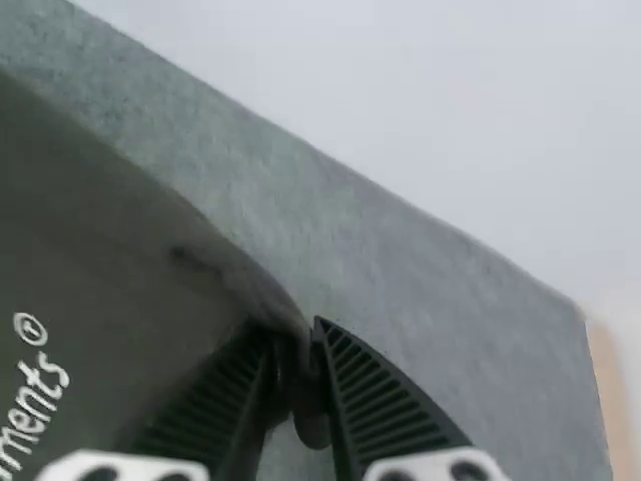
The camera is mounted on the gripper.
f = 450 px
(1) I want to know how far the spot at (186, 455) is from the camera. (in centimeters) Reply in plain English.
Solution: Measured from the camera, the spot at (186, 455) is 7.8 cm away.
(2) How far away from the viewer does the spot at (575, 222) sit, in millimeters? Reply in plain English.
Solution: From the viewpoint of this photo, the spot at (575, 222) is 467 mm away.
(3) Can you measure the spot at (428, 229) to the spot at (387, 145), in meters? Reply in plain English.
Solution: Straight-line distance, the spot at (428, 229) to the spot at (387, 145): 0.095 m.
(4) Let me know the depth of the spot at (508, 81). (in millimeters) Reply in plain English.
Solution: The spot at (508, 81) is at a depth of 382 mm.
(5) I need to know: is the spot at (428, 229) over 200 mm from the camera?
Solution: yes
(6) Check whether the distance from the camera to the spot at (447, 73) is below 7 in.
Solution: no
